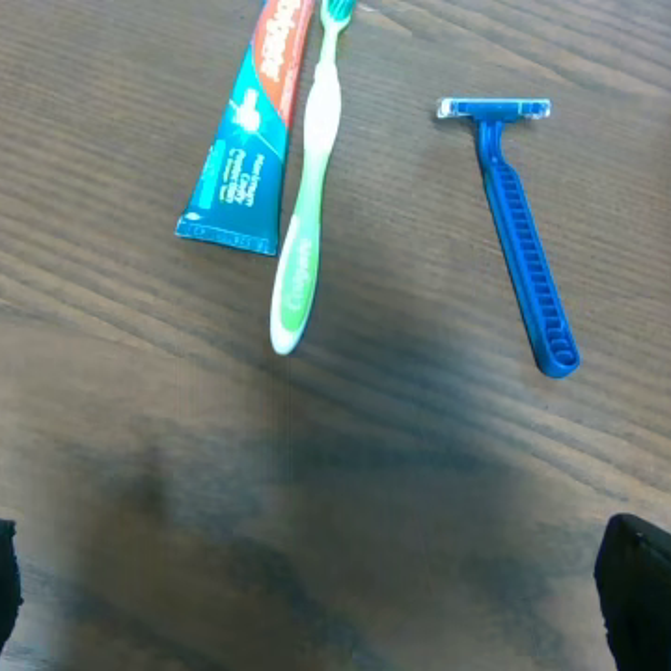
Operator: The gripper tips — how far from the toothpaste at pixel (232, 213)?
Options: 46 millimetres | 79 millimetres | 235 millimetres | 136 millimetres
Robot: 136 millimetres
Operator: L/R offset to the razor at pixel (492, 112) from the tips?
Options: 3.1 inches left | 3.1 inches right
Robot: 3.1 inches right
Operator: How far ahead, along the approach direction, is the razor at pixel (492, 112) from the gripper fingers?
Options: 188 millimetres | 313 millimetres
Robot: 188 millimetres
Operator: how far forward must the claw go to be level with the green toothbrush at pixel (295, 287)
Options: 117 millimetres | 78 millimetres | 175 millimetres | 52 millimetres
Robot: 117 millimetres
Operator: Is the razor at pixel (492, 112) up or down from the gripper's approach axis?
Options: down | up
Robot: up
